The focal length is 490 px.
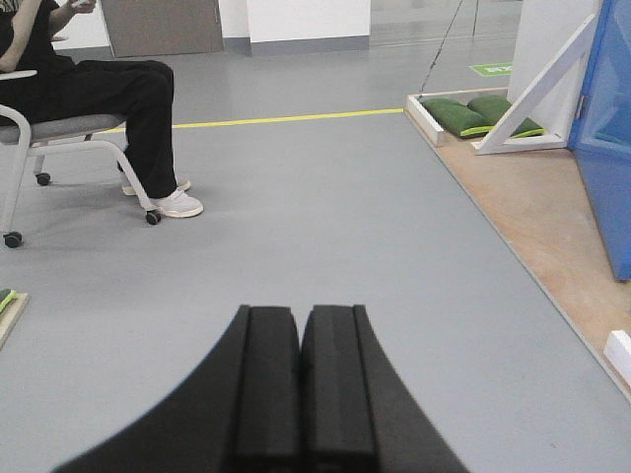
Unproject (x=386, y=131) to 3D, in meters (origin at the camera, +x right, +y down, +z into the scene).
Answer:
(0.428, -0.433, 2.495)

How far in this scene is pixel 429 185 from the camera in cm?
199.3

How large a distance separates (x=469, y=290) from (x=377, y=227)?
425 mm

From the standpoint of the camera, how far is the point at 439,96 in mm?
2667

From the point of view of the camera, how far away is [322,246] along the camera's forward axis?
166.3 centimetres

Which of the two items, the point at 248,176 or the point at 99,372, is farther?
the point at 248,176

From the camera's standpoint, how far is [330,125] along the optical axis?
2.60 m

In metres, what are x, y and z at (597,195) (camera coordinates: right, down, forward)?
(1.026, -0.071, 1.706)

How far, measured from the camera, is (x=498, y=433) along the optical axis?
1.05 m

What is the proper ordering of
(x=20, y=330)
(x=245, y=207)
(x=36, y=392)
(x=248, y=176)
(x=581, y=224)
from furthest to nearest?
(x=248, y=176), (x=245, y=207), (x=581, y=224), (x=20, y=330), (x=36, y=392)

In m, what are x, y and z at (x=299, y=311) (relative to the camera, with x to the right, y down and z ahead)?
(-0.012, 0.275, 1.390)

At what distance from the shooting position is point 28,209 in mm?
1989

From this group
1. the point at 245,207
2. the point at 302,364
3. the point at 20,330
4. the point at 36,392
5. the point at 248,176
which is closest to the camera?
the point at 302,364

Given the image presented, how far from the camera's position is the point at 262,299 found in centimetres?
144.5

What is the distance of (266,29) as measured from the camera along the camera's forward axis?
380.1 cm

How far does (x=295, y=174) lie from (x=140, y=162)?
2.202 ft

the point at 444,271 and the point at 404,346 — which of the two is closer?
the point at 404,346

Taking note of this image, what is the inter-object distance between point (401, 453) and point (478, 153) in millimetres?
2243

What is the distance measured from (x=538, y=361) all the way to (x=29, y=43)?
1690 millimetres

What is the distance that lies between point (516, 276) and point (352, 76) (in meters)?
2.19

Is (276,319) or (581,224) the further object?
(581,224)

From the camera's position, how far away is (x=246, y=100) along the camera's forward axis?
303.4 centimetres

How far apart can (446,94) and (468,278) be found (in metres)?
1.49
